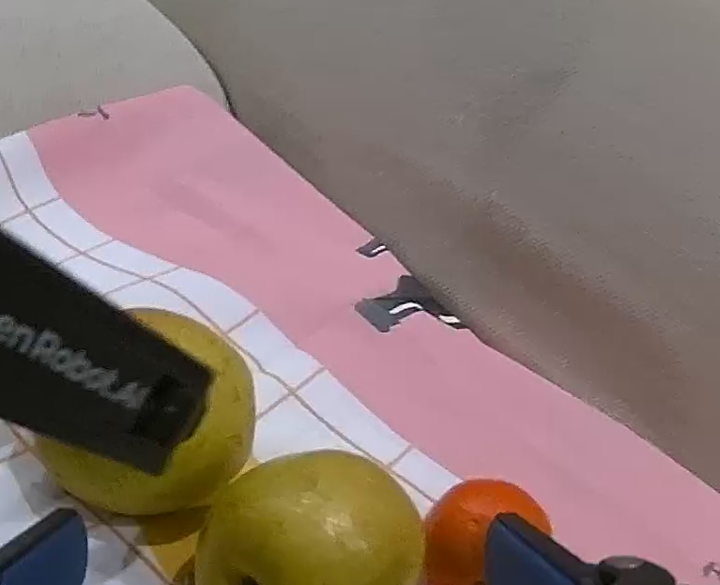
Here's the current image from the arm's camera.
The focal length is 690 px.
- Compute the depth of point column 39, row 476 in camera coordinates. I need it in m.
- 0.202 m
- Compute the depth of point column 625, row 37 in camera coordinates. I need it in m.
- 0.362 m
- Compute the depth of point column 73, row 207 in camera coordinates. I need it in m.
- 0.351 m
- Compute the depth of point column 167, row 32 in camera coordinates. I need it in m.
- 0.481 m
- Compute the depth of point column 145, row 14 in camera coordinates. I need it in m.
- 0.480 m
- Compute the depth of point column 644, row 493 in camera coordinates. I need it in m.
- 0.299 m
